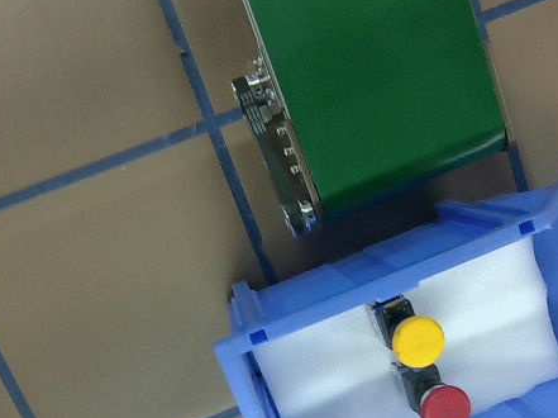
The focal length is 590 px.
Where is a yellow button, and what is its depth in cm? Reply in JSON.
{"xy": [419, 340], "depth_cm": 42.3}
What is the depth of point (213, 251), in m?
0.494
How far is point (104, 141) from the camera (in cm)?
46.5
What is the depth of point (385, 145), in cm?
42.5
